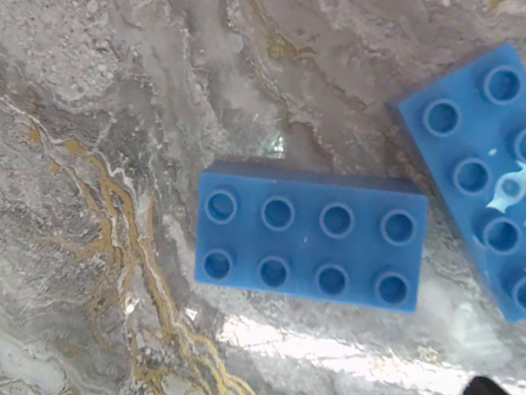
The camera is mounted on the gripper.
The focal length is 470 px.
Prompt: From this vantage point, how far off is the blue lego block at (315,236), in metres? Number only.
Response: 0.132

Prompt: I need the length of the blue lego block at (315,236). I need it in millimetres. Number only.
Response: 63

